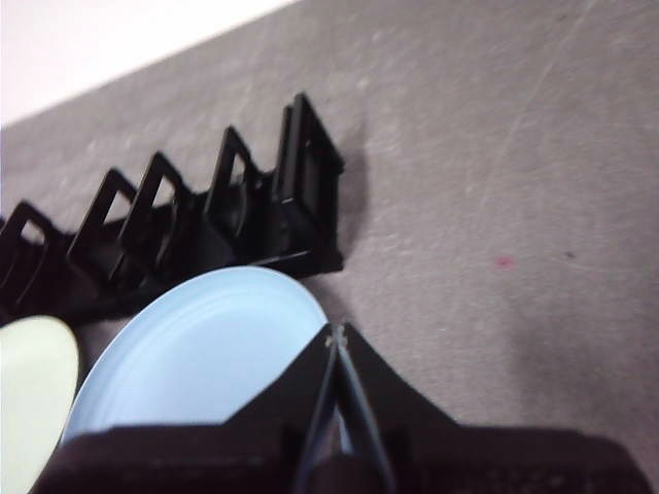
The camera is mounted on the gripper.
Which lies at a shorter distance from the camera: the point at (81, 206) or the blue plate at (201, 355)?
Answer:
The blue plate at (201, 355)
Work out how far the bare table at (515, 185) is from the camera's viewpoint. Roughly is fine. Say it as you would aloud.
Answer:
Three hundred sixteen millimetres
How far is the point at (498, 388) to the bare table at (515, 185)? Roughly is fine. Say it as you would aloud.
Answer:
One hundred forty-one millimetres
